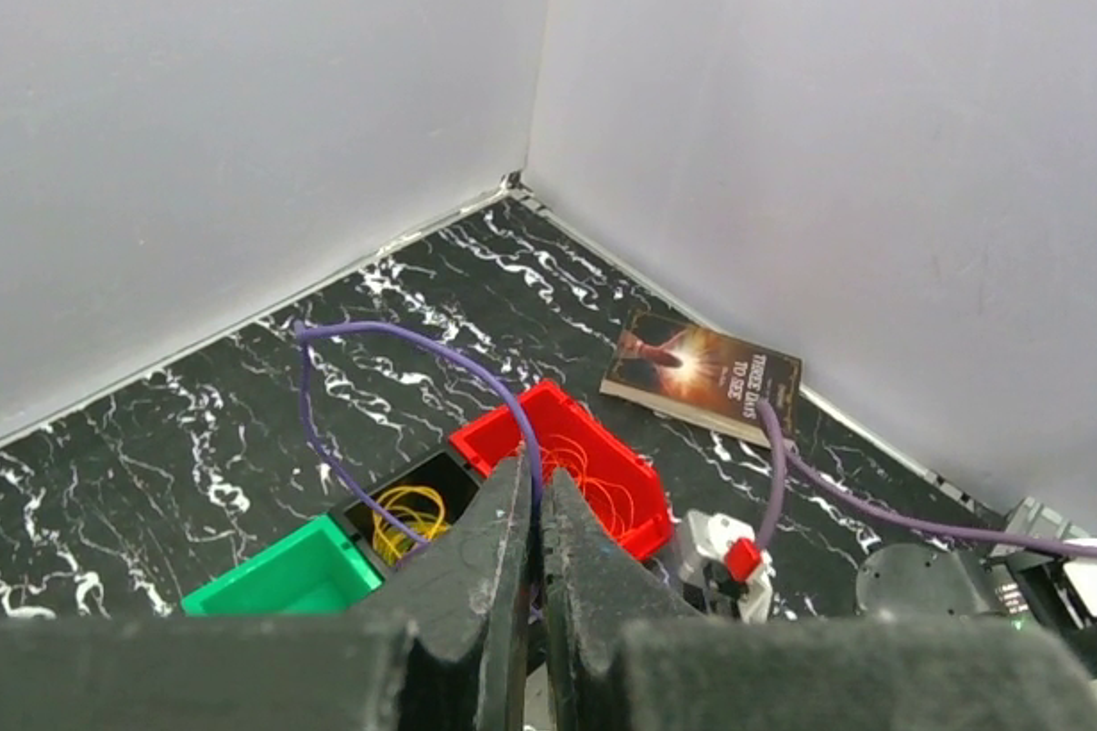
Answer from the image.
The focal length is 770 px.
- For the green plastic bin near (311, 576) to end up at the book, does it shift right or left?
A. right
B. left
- A. right
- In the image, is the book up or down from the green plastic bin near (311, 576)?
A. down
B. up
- B. up
